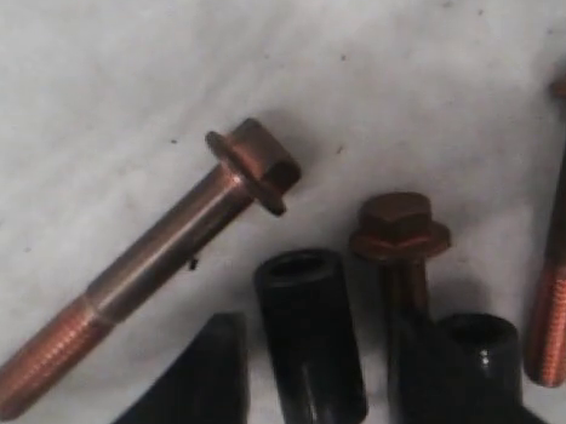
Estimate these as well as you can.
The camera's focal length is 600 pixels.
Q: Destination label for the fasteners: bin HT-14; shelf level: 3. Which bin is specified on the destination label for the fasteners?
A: The label specifies bin HT-14.
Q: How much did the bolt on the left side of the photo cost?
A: The photo cannot show its price.
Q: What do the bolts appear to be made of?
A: They appear to be made of metal with a coppery finish.
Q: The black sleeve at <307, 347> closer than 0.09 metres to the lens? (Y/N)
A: N
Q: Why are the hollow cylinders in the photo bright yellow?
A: They are black, not yellow.
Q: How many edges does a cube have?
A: Twelve edges.
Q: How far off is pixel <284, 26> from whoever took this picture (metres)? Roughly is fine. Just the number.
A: 0.11
